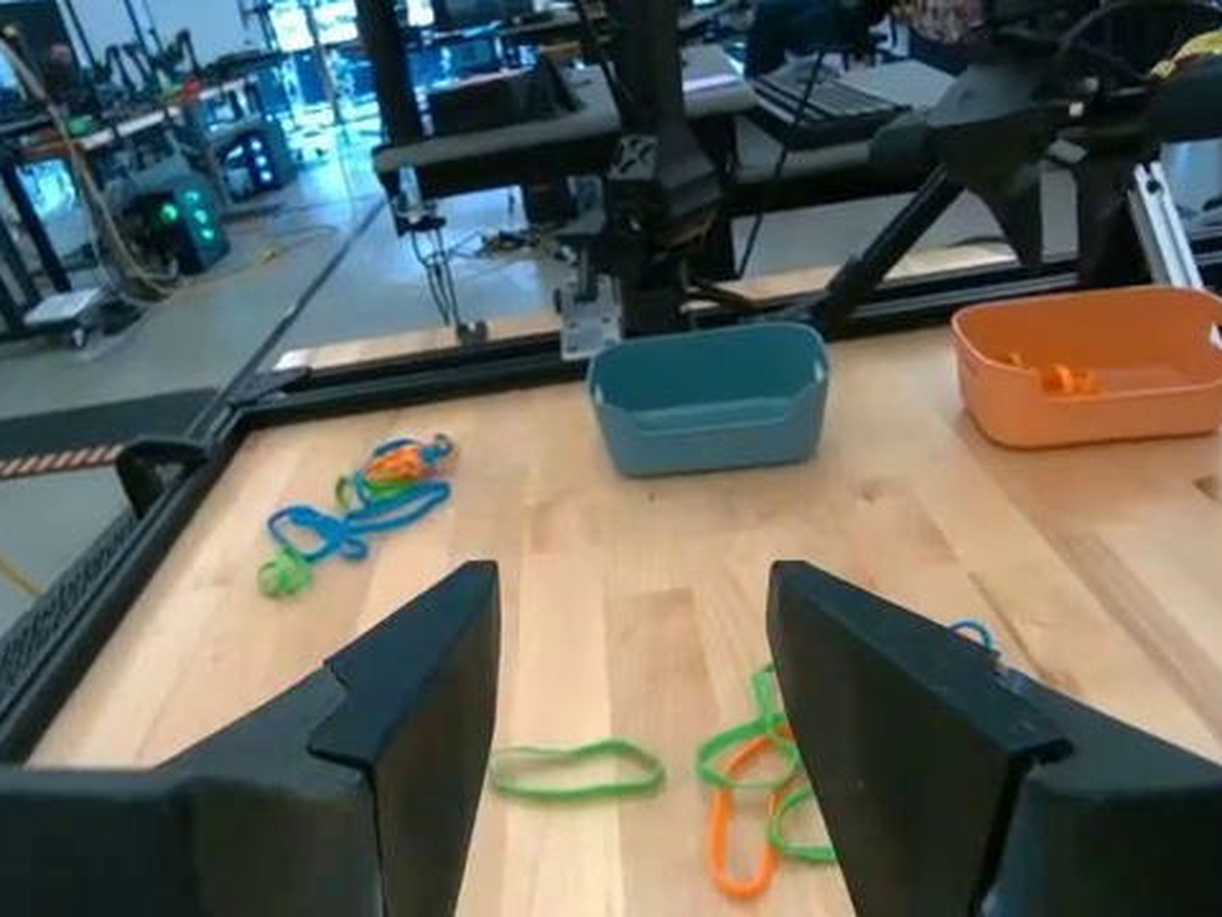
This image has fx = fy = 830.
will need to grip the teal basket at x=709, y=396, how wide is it Around 14.2 centimetres
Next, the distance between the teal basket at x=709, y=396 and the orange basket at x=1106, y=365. Around 26.4 centimetres
